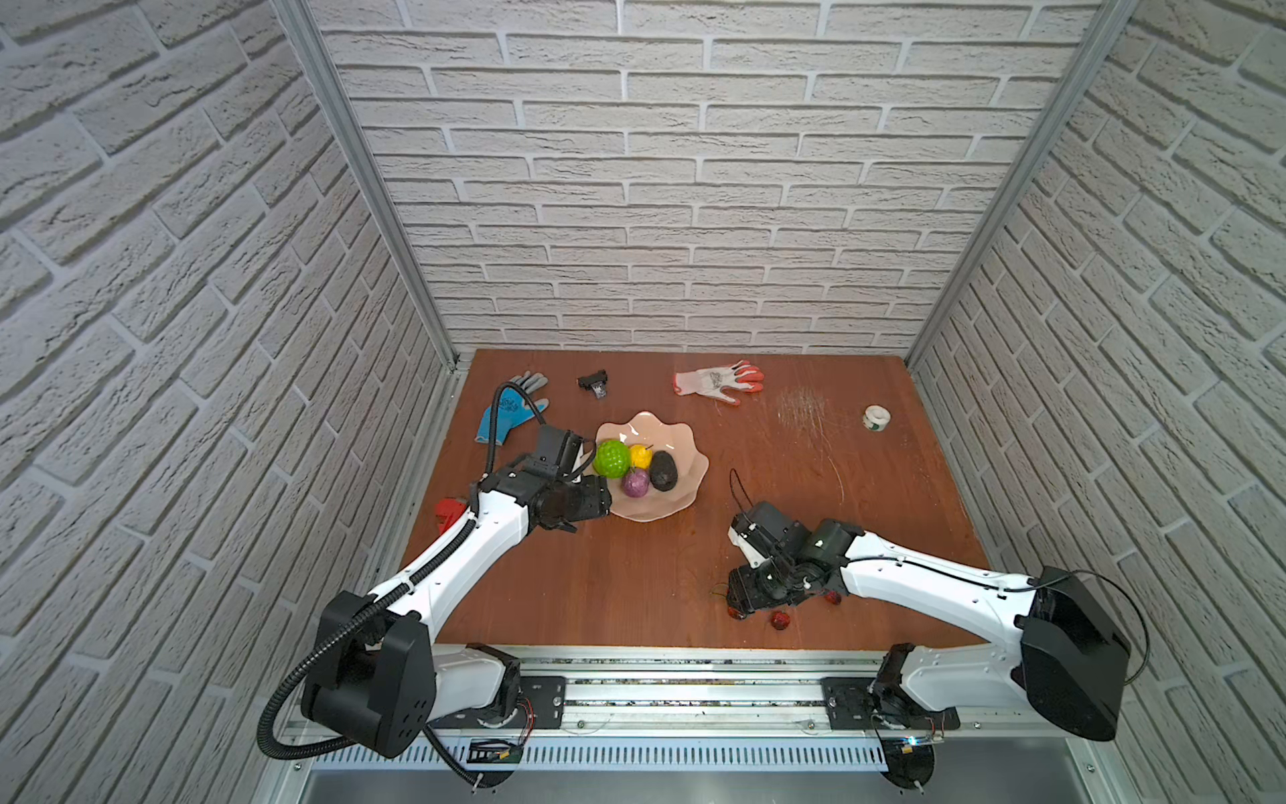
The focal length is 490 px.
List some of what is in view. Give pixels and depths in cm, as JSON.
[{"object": "white tape roll", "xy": [877, 418], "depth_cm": 110.2}, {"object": "small black clip", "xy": [597, 383], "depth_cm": 116.5}]
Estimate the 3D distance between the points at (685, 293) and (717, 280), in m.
0.08
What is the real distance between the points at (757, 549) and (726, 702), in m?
0.29
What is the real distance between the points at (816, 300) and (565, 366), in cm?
63.8
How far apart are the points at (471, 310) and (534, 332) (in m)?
0.15
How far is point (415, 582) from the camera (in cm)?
45.3
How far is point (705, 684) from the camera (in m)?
0.79
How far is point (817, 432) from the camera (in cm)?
111.3
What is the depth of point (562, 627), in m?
0.82
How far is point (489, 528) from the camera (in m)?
0.53
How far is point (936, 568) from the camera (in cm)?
51.5
